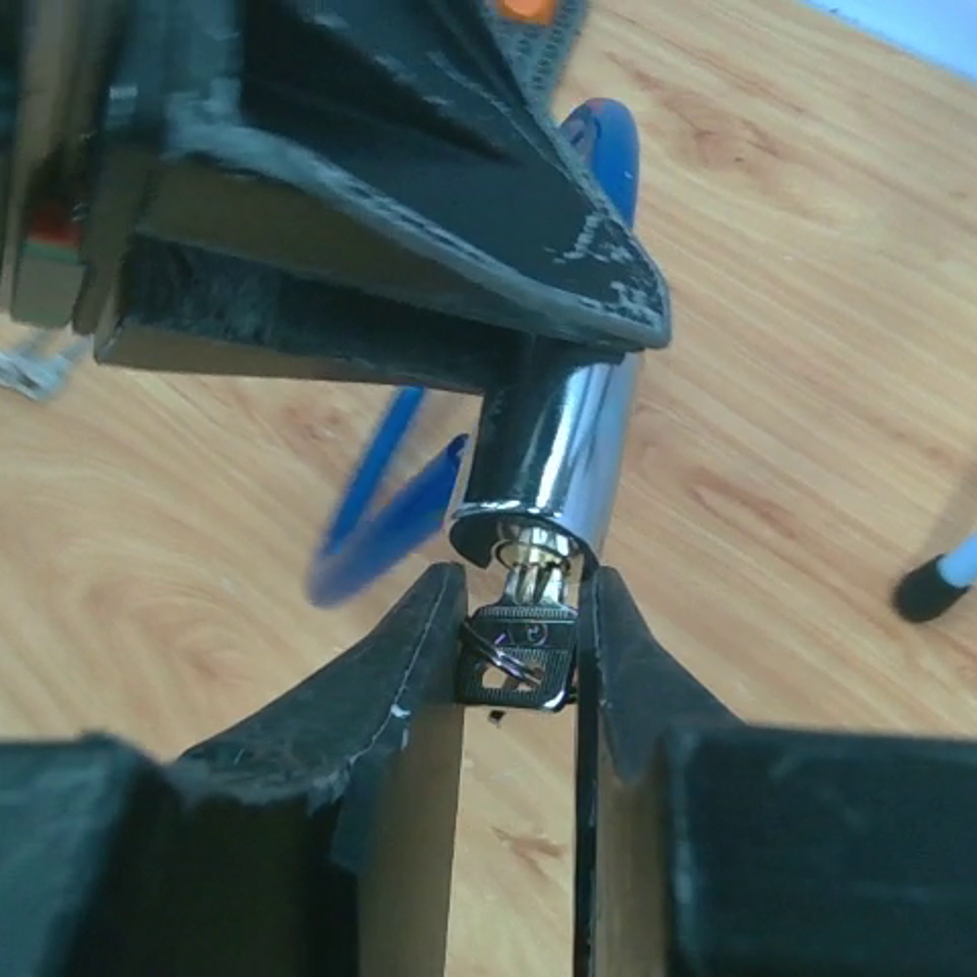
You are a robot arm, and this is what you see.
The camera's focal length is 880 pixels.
> Distance of the key at (x=515, y=648) from the gripper fingertips in mm? No need to be exact.
27 mm
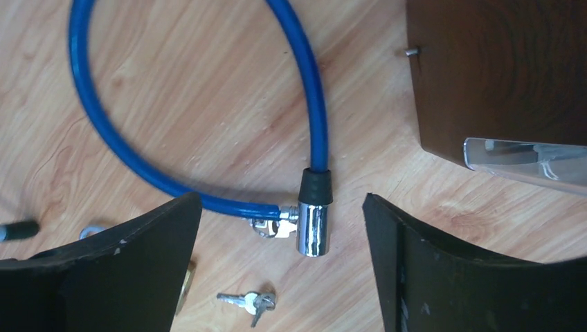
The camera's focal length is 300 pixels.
> Distance of the keys at (x=249, y=301) from the gripper fingertips in mm? No need to be exact.
158 mm
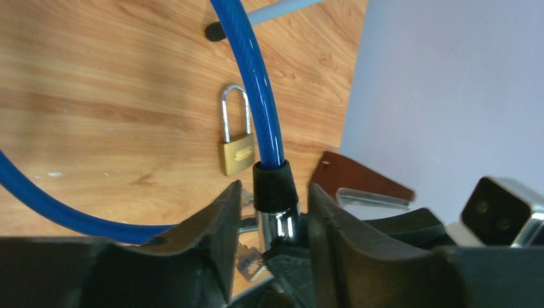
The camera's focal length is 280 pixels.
> Distance of the brass padlock at (x=236, y=154) from the gripper fingertips in mm? No need to be exact.
221 mm
